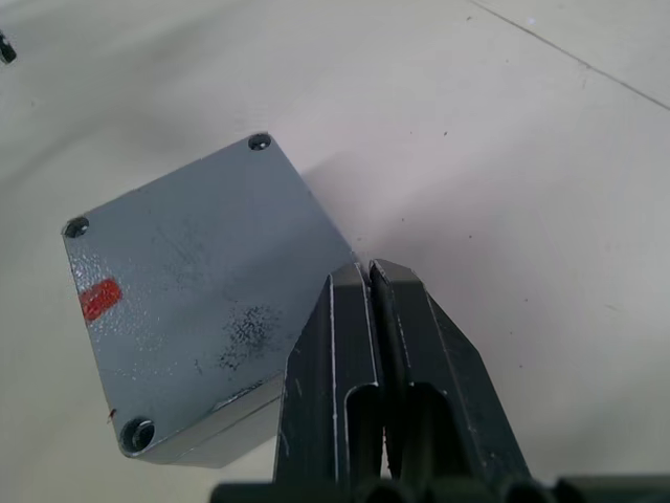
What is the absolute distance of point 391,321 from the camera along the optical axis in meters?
0.073

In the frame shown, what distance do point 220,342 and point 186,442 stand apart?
0.025 m

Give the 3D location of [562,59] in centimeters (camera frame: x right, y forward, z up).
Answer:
(12.0, 21.3, 9.8)

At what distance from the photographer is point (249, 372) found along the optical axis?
94 mm

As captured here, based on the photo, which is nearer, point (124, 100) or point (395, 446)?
point (395, 446)

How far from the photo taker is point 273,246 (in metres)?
0.113

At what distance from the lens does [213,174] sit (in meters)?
0.130

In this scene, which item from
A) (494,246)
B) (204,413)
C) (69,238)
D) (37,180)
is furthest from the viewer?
(37,180)

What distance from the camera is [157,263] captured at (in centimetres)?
11.5

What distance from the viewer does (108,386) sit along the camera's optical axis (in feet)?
0.314

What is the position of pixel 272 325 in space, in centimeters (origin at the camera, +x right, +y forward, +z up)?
(-1.5, 10.1, -1.9)

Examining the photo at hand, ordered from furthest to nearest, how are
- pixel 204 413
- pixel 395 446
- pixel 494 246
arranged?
pixel 494 246, pixel 204 413, pixel 395 446

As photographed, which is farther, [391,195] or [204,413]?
[391,195]

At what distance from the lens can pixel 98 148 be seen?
0.220 m

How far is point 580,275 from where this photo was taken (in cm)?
15.0

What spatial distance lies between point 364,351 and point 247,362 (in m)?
0.040

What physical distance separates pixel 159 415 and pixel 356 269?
0.055 m

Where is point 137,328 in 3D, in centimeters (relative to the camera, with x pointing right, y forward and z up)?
(-5.0, 10.3, -2.1)

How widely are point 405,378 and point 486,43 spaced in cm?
22.4

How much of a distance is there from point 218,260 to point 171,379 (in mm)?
33

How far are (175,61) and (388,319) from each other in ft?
0.796

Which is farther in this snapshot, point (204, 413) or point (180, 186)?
point (180, 186)

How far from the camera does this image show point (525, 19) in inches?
9.22
